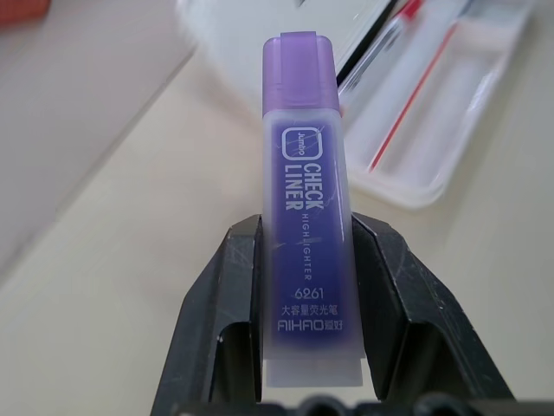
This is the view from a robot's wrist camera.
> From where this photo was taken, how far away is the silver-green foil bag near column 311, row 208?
not in frame
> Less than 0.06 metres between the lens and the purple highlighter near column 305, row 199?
no
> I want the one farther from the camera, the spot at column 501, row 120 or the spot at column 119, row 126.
the spot at column 119, row 126
